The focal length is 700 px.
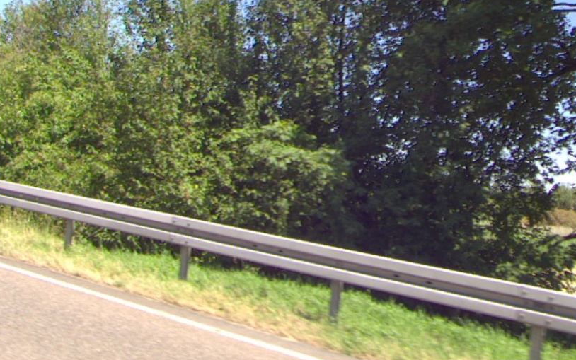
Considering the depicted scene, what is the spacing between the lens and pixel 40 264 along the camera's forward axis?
26.5 feet

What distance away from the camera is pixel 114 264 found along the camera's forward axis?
8.41m

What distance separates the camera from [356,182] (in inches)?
430

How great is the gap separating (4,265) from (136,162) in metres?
4.42

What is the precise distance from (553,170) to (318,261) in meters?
8.08

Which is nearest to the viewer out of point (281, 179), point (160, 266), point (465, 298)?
point (465, 298)

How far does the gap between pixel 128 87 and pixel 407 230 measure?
6.14 meters

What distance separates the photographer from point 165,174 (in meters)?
11.0

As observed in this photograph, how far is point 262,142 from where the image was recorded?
33.1 ft

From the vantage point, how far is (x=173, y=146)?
37.6 feet

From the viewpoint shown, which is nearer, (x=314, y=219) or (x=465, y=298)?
(x=465, y=298)

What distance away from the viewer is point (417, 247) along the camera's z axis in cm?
986

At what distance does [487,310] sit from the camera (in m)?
6.05

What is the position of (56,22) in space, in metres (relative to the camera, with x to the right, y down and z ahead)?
(-5.80, -3.80, 17.71)

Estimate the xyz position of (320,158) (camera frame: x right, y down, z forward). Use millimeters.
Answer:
(439, -282, 9351)

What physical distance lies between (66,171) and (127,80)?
2.91 metres

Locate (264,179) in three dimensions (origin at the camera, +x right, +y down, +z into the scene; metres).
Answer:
(-0.32, -0.01, 9.56)

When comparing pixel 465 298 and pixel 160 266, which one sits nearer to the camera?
pixel 465 298

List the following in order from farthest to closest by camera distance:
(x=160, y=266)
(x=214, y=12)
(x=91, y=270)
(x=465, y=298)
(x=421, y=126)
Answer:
(x=214, y=12) > (x=421, y=126) > (x=160, y=266) > (x=91, y=270) > (x=465, y=298)

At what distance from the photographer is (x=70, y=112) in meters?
14.2

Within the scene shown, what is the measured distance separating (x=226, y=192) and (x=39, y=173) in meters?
3.51

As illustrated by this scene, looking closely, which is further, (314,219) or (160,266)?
(314,219)

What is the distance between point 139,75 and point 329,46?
4.42 metres
